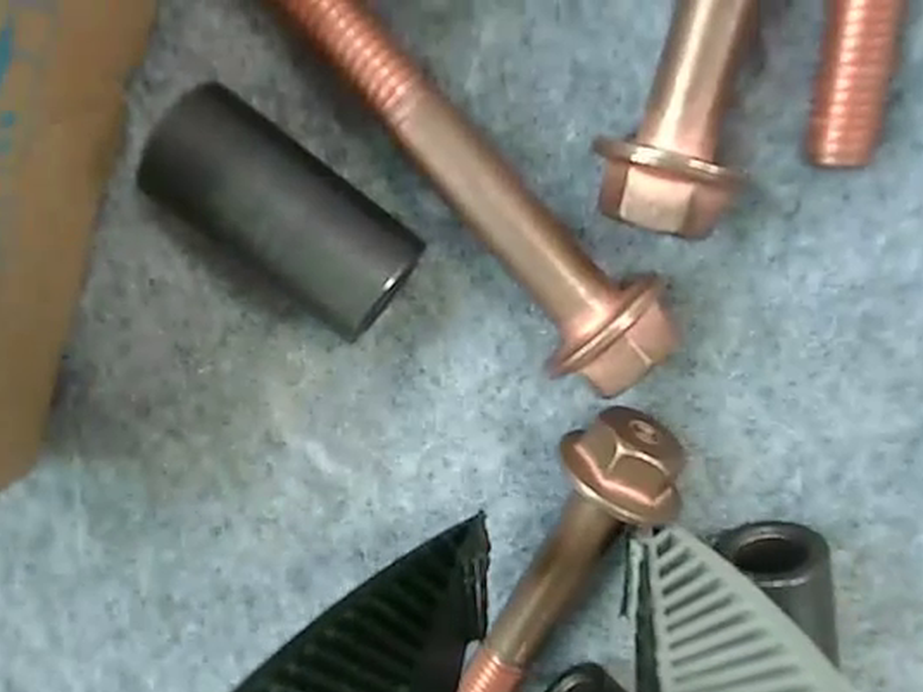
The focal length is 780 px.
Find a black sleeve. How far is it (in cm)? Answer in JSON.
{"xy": [275, 209], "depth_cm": 9.8}
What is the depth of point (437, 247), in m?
0.112
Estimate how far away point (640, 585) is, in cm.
11.1
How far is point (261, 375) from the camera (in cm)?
12.2
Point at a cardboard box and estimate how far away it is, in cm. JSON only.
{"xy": [31, 223], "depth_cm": 9.7}
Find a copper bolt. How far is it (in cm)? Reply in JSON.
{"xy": [577, 554], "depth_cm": 12.3}
